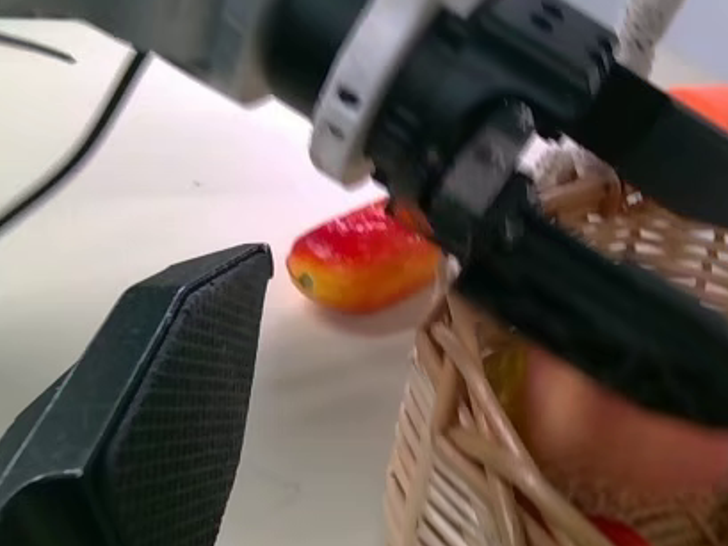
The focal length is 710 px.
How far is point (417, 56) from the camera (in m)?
0.143
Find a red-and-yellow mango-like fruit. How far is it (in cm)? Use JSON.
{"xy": [358, 264], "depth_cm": 29.7}
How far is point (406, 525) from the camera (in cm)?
18.4
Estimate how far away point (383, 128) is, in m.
0.147
